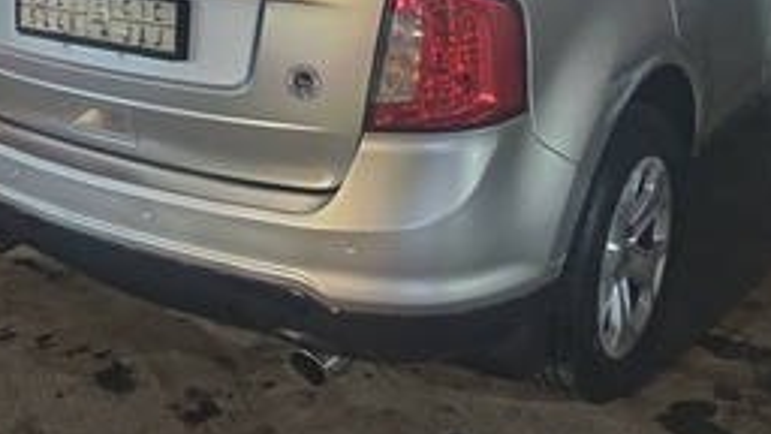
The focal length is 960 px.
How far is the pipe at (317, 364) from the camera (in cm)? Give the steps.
Endpoints: (290, 355), (349, 370)
Real span: about 12.4 cm
Span in pixels = sqrt((349 - 290)^2 + (370 - 355)^2) = 61 px
Depth = focal length * real span / span in pixels = 960 * 12.4 / 61 = 195.1 cm
